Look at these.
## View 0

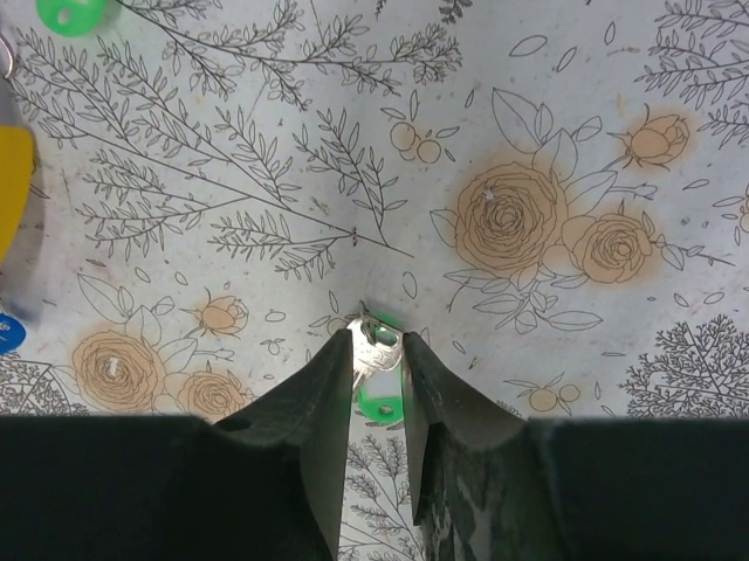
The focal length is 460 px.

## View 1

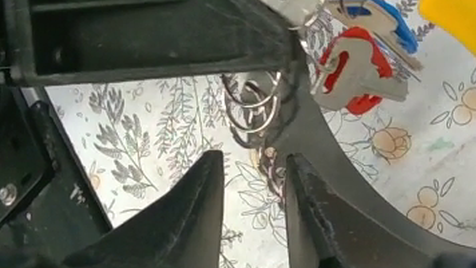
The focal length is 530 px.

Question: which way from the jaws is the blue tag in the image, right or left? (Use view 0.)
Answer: left

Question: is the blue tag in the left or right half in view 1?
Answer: right

